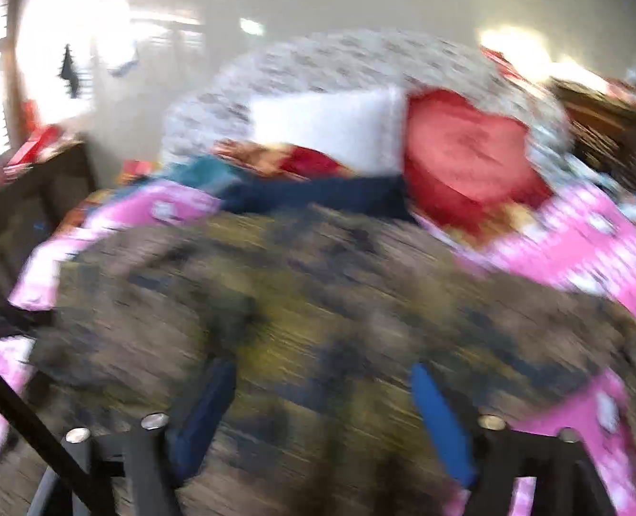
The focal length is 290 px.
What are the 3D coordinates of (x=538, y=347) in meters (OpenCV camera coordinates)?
(0.143, 0.054, 0.143)

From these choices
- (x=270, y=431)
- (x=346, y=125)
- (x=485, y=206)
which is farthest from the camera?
(x=346, y=125)

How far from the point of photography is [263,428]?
14.5 cm

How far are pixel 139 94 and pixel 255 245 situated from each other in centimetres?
145.8

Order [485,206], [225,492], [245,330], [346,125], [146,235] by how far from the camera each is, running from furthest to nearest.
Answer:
1. [346,125]
2. [485,206]
3. [146,235]
4. [245,330]
5. [225,492]

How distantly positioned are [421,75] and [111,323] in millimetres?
864

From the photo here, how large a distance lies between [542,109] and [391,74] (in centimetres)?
47.2

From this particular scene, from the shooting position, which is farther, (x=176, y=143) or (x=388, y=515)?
(x=176, y=143)

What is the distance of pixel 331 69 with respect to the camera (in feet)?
2.334

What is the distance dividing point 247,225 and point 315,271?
91 mm

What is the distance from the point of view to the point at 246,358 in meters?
0.189

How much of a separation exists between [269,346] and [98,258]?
24.6 cm

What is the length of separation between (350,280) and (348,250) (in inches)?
1.86

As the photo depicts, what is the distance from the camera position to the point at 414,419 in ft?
0.478

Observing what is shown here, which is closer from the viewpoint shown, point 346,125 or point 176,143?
point 346,125

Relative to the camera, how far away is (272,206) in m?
0.370

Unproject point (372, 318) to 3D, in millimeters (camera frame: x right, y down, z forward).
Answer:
(35, 38, 181)

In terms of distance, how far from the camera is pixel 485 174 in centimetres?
55.3

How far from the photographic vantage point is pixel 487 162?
55.7 cm

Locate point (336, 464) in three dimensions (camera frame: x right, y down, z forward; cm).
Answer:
(1.0, 11.0, 12.8)

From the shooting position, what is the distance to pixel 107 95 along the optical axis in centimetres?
111.9

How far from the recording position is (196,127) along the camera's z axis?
0.841m

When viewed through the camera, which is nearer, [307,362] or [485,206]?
[307,362]
